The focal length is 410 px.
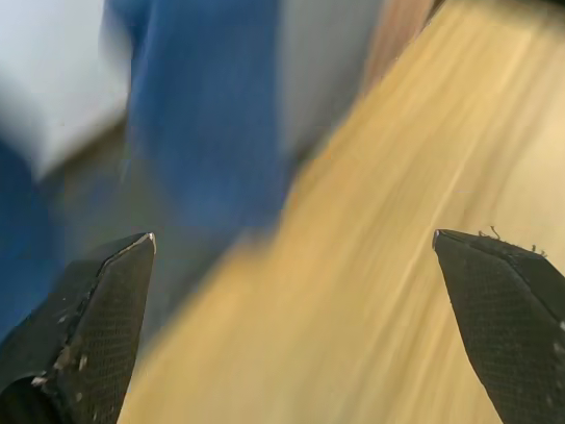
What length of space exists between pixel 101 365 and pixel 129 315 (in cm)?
1.5

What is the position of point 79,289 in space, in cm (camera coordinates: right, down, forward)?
(-3.5, 1.3, 6.9)

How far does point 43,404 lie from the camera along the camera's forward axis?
55 millimetres

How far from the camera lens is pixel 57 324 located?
0.062 m

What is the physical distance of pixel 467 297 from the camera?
93 mm

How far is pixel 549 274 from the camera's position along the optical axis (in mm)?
76

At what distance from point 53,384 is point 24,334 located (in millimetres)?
11

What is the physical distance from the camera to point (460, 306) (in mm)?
97

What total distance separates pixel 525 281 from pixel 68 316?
7.8 centimetres

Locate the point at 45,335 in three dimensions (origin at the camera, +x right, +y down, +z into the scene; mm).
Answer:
(-36, 19, 60)

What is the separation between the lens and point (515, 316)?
0.245 feet

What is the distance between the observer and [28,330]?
0.061 meters

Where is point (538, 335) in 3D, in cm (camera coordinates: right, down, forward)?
(4.2, 2.0, 6.9)

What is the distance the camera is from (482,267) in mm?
87

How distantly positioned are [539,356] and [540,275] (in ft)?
0.048

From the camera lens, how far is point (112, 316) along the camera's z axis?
73 millimetres

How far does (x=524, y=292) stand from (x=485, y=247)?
0.056 feet
